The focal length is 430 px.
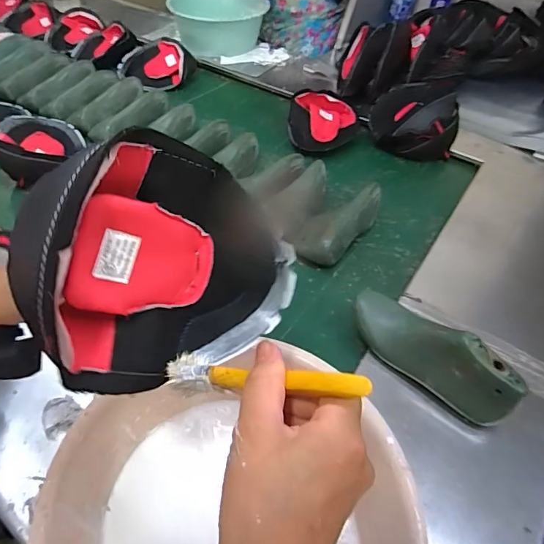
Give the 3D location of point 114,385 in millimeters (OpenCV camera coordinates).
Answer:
(-107, 76, 288)

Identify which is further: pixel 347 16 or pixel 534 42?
pixel 347 16

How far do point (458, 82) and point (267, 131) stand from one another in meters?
0.525

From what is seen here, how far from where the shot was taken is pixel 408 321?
1.998 ft

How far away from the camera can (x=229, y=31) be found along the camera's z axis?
1264 millimetres

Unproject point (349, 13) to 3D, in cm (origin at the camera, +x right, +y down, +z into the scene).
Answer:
(25.8, -87.1, 139.5)

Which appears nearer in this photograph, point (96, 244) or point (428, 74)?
point (96, 244)

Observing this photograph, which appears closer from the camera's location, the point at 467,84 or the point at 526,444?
the point at 526,444

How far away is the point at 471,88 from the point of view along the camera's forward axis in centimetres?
120.1

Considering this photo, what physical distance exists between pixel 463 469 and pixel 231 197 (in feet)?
1.455

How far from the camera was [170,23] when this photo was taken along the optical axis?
1.465 metres

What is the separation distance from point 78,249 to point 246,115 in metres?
0.923

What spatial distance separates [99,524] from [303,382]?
0.303 m

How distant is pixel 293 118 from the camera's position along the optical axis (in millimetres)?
1024

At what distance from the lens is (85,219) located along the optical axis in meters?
0.266

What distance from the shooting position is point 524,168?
99.0 cm

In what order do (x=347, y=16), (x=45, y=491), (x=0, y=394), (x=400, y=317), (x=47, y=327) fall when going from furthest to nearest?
(x=347, y=16)
(x=400, y=317)
(x=0, y=394)
(x=45, y=491)
(x=47, y=327)

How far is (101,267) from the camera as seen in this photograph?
0.282m

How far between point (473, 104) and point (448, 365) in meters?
0.900

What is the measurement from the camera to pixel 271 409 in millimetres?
240

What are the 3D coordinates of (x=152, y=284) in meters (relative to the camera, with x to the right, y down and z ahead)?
(-0.088, 0.009, 0.310)

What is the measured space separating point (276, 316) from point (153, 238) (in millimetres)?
130

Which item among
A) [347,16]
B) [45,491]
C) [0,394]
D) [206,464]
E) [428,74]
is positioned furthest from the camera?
[347,16]
